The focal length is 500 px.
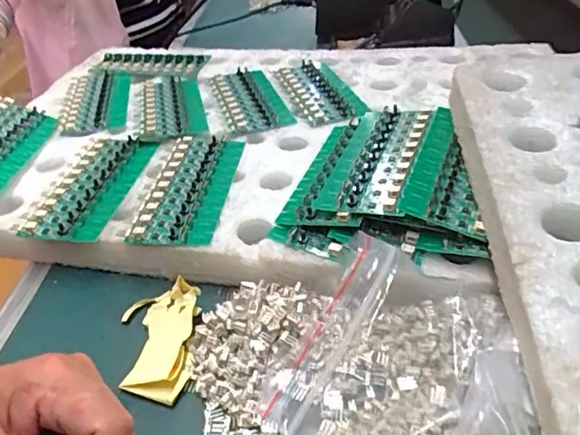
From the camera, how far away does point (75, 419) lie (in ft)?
0.718

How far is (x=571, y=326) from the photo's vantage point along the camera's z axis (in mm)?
222

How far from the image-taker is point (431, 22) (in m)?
0.639

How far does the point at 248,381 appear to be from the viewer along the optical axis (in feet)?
0.954

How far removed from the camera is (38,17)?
869 mm

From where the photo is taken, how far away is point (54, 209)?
38.7cm

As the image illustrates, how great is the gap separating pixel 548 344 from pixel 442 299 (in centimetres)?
9.3

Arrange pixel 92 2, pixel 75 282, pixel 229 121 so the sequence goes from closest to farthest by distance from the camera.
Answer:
1. pixel 75 282
2. pixel 229 121
3. pixel 92 2

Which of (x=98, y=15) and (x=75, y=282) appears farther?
(x=98, y=15)

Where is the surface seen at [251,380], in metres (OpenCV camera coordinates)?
(-0.022, 0.094, 0.291)

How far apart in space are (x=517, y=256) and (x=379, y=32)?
19.72 inches

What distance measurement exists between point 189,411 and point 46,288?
0.166 m

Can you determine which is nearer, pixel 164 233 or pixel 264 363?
pixel 264 363

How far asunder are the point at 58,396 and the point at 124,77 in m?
0.451

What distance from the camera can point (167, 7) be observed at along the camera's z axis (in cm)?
102.1

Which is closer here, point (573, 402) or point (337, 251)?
point (573, 402)

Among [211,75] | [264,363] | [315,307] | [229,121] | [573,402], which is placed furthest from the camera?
[211,75]

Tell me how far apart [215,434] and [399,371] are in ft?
0.353

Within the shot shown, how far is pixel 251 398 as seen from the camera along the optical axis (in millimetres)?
282

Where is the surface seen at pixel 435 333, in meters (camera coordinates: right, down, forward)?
(0.085, 0.068, 0.296)

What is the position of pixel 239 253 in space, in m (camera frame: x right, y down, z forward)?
(-0.034, 0.025, 0.342)

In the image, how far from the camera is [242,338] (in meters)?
0.311

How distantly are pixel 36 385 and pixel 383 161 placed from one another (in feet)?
0.848
